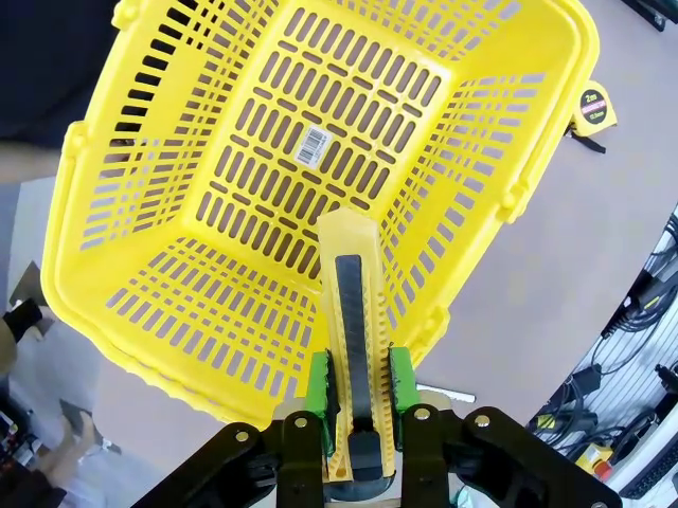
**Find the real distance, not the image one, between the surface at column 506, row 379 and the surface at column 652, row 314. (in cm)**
41.1 cm.

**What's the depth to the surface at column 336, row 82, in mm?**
349 mm.

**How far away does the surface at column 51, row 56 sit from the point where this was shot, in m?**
0.269 m.

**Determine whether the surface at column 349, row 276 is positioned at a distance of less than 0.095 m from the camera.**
No.

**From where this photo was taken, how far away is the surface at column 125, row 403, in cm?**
50.1 cm.

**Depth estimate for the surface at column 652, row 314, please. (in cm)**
56.8 cm.

